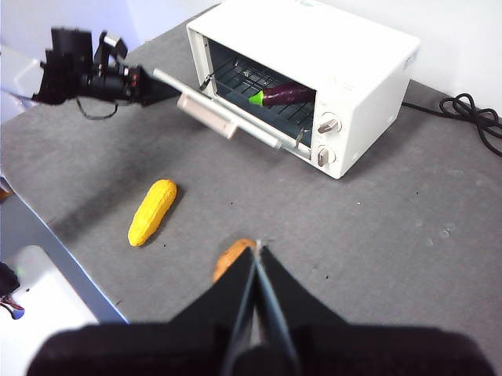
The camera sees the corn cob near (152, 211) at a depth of 61cm.
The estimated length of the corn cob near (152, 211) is 13cm.
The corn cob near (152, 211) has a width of 5cm.
